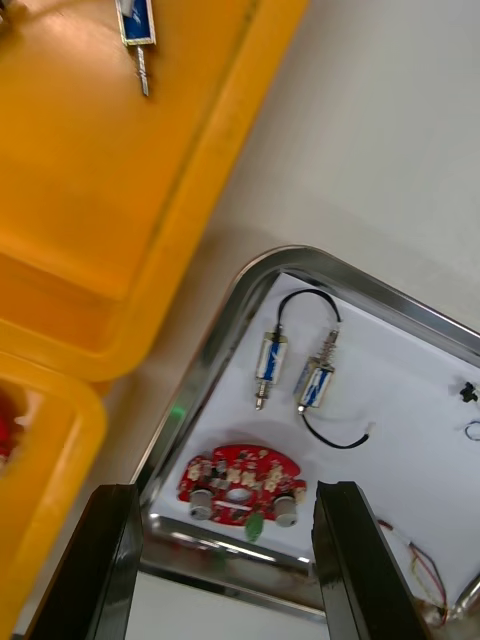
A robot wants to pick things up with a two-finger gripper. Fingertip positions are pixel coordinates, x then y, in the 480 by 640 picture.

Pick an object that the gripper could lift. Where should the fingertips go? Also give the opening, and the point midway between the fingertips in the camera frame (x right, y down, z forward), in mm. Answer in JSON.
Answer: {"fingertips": [[237, 536], [302, 450]], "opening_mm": 90, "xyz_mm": [29, 139, 294]}

